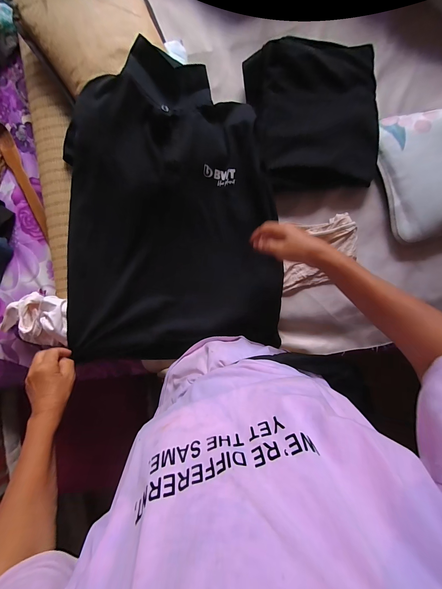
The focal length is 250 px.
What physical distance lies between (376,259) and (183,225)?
40.7 cm

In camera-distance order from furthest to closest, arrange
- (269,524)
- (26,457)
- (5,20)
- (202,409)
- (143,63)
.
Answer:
1. (5,20)
2. (143,63)
3. (26,457)
4. (202,409)
5. (269,524)

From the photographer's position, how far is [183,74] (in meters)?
0.446

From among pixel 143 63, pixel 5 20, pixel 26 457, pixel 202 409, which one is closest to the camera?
pixel 202 409

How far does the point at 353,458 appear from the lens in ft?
0.605

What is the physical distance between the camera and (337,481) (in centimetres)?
16.9

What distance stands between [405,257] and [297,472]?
1.678 feet

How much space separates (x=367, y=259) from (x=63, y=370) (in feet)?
2.050

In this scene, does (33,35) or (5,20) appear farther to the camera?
(5,20)

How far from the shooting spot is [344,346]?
1.775 feet

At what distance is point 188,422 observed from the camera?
245 mm

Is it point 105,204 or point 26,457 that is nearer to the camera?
point 26,457

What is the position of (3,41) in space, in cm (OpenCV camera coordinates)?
(-47.6, -55.4, 53.6)

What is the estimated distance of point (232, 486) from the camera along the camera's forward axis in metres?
0.170

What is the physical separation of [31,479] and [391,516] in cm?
41.3

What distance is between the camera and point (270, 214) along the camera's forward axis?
48.7 centimetres

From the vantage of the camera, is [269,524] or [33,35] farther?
[33,35]

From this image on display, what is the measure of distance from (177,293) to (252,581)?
1.464 ft

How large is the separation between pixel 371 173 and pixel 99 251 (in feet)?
1.848

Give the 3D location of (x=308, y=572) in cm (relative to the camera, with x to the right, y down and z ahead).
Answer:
(4.5, 14.3, 12.6)

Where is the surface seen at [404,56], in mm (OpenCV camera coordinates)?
(383, -498, 512)

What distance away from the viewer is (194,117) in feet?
1.569

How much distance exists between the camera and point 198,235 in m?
0.513
